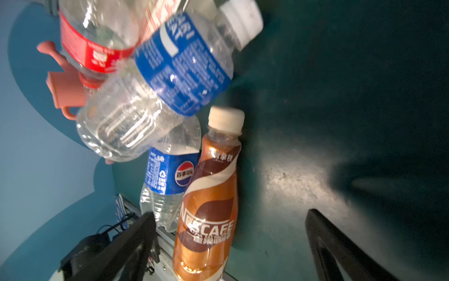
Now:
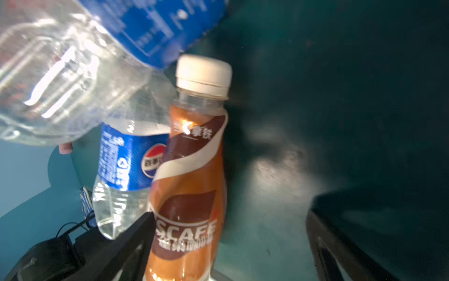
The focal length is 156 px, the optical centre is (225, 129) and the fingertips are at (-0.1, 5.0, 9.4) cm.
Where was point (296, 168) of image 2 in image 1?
[283, 186]
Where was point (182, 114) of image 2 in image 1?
[211, 144]
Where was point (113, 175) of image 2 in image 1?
[156, 183]
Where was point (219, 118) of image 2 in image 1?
[237, 147]
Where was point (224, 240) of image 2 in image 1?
[233, 243]
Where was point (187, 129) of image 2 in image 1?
[214, 154]
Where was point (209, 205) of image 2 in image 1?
[229, 209]
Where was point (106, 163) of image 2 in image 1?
[151, 174]
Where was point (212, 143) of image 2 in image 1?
[231, 165]
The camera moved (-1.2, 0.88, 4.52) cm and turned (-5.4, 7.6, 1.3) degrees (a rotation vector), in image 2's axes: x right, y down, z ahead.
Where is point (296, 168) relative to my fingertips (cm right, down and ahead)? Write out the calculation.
Match in image 1: (283, 186)
Lens distortion: small
With the camera's turn undone = (283, 186) rotated by (5.4, -7.6, -1.3) degrees = (260, 167)
Parallax in x = 260 - 296 = -36 px
Pixels from centre = 260 - 225 = 35 px
Depth = (focal length × move right - pixels from centre × move ahead) / parallax = (156 × (-1.2) - 35 × 4.52) / (-36) = (-187.2 - 158.2) / (-36) = -345.4 / (-36) = 9.6 cm
Right of the camera = (x - centre x) × depth / focal length = (296 - 225) × 9.6 / 156 = 4.4 cm
Down from the camera = (y - centre y) × depth / focal length = (168 - 129) × 9.6 / 156 = 2.4 cm
From the fingertips = (right, down, depth) - fingertips = (4.4, 2.4, 9.6) - (-0.1, 5.0, 9.4) = (4.5, -2.6, 0.2) cm
Is that point where the fingertips would close? no
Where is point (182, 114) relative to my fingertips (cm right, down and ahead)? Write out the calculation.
Match in image 1: (211, 144)
Lens distortion: small, but non-square pixels can throw off triangulation
Depth ≈ 8.8 cm
Right of the camera = (x - centre x) × depth / focal length = (182 - 225) × 8.8 / 156 = -2.4 cm
Down from the camera = (y - centre y) × depth / focal length = (114 - 129) × 8.8 / 156 = -0.8 cm
From the fingertips = (right, down, depth) - fingertips = (-2.4, -0.8, 8.8) - (-0.1, 5.0, 9.4) = (-2.3, -5.8, -0.6) cm
Is that point where the fingertips would close? no
